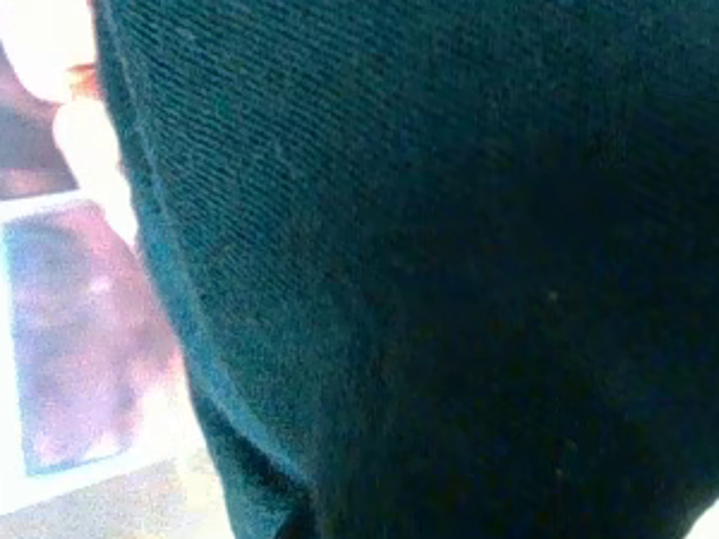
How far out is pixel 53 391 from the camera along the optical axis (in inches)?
9.80

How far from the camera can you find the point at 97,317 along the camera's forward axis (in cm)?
24.9

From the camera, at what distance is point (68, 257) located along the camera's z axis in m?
0.24

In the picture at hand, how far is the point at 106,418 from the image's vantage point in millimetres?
256

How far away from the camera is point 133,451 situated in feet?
0.86

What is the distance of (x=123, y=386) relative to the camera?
0.26 m

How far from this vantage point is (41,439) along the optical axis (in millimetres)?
250

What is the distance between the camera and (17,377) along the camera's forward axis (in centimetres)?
24.4

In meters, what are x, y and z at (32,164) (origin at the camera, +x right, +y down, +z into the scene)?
(-0.092, -0.031, 0.234)

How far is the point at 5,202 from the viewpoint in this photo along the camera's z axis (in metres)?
0.23

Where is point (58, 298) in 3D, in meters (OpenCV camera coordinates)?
(-0.087, 0.008, 0.244)

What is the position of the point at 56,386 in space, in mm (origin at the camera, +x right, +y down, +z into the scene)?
(-89, 34, 249)
